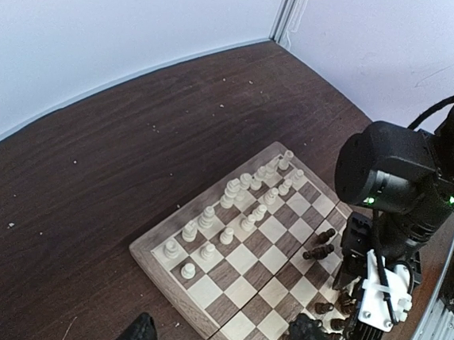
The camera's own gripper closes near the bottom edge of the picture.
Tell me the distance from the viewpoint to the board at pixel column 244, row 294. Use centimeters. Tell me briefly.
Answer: About 29.8 cm from the camera.
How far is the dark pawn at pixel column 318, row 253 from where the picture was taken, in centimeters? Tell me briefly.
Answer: Maybe 32.8 cm.
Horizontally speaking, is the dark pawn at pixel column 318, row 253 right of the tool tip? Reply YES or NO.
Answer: YES
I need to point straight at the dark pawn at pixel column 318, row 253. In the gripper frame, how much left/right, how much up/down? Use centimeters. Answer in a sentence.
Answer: Move the gripper 12.5 cm to the right and 12.5 cm down.
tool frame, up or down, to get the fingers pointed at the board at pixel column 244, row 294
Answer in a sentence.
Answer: In the tool frame, the vertical direction toward the board at pixel column 244, row 294 is down.
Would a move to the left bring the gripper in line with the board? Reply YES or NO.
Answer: NO
